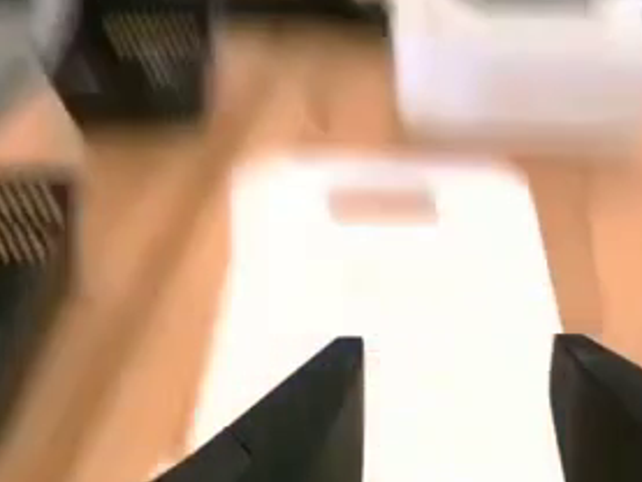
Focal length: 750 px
Say the depth of the spot at pixel [214, 207]. Use metres. Just the number.

0.463

Please tell me the depth of the spot at pixel [397, 288] as seen from the camera. Use metres. Just the number.

0.401

The spot at pixel [59, 360] is less than 0.93 m from camera, true?

Yes

Depth reading at the spot at pixel [33, 230]? Use metres. Just the number.

0.410

